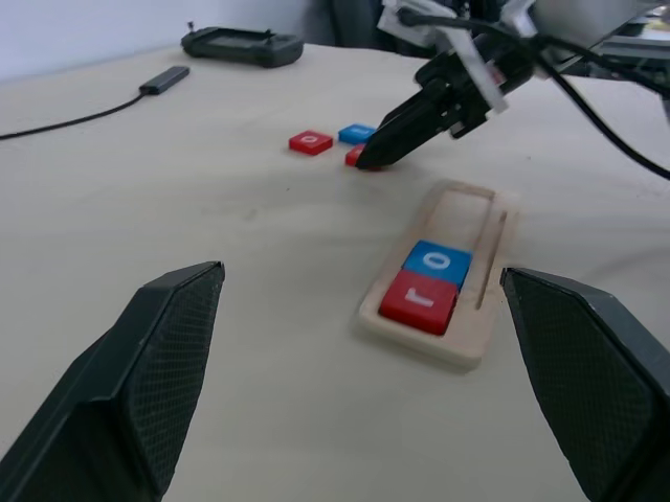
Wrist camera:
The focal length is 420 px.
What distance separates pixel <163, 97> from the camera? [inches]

Approximately 19.2 inches.

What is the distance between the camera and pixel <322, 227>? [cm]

About 25.9 centimeters from the camera.

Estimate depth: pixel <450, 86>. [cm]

It's about 28.1 centimeters away.

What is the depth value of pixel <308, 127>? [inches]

16.3 inches.

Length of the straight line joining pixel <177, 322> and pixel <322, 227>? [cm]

I get 19.0 centimeters.

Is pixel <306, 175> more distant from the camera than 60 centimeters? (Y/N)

N.

